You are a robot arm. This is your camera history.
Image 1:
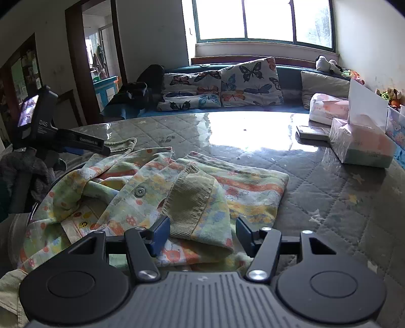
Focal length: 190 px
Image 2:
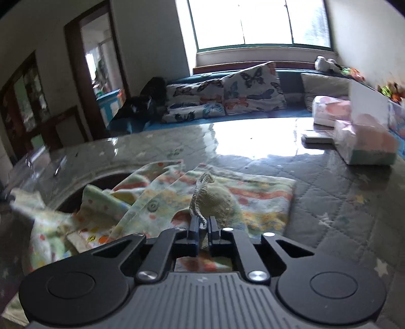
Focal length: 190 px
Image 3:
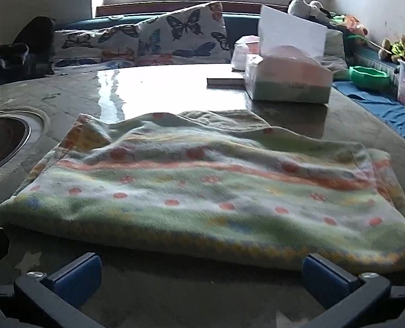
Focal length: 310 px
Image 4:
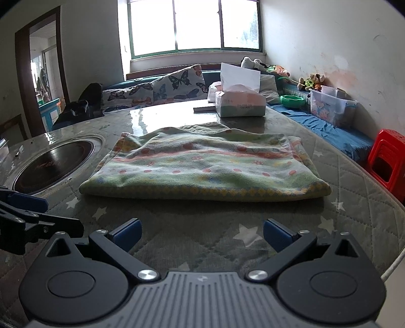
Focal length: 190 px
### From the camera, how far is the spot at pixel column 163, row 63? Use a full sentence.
From the viewpoint of this photo, the spot at pixel column 163, row 63 is 234.2 centimeters away.

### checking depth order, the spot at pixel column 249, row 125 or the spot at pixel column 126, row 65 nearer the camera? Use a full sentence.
In the depth comparison of the spot at pixel column 249, row 125 and the spot at pixel column 126, row 65, the closer one is the spot at pixel column 249, row 125.

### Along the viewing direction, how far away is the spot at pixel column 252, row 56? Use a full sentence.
Along the camera's viewing axis, the spot at pixel column 252, row 56 is 244.7 centimeters out.

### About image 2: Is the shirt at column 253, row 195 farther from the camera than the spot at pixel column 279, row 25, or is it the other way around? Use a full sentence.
Of the two, the shirt at column 253, row 195 and the spot at pixel column 279, row 25, the farther is the spot at pixel column 279, row 25.

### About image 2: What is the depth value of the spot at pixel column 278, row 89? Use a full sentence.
The camera depth at the spot at pixel column 278, row 89 is 155.1 centimeters.

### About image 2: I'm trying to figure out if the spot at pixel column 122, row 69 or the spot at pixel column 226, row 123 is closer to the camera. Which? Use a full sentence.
Of the spot at pixel column 122, row 69 and the spot at pixel column 226, row 123, the lower depth value goes to the spot at pixel column 226, row 123.

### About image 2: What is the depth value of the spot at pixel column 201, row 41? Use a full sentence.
The spot at pixel column 201, row 41 lies at roughly 218.9 centimeters from the camera.

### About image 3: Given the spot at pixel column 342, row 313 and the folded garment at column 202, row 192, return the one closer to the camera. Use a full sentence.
Of the spot at pixel column 342, row 313 and the folded garment at column 202, row 192, the one in front from the camera's view is the spot at pixel column 342, row 313.

